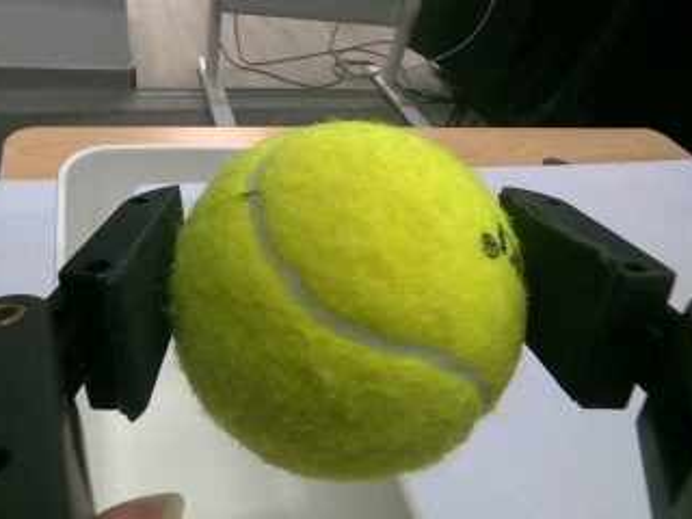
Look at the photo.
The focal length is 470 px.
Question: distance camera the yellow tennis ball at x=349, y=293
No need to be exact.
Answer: approximately 6 cm

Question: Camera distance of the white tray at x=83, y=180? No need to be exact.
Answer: approximately 20 cm

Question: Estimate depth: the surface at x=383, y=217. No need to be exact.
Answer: approximately 6 cm

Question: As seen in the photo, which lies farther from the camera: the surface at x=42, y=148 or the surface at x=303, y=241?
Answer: the surface at x=42, y=148

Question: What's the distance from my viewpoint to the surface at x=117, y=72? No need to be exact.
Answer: approximately 158 cm

